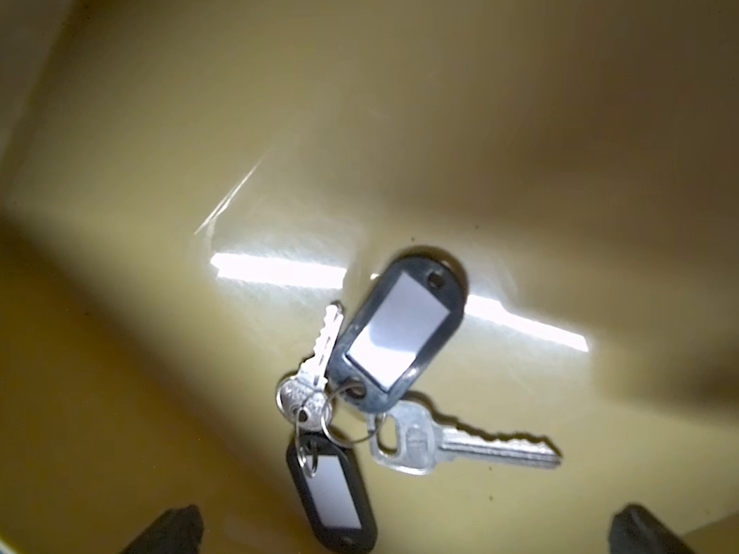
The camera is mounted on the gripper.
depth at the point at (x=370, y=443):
142 mm.
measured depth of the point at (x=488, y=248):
107 mm.
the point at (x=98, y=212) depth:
138 mm.
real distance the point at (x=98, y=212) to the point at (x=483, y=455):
125 mm.
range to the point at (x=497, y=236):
105 mm.
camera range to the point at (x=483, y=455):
128 mm.
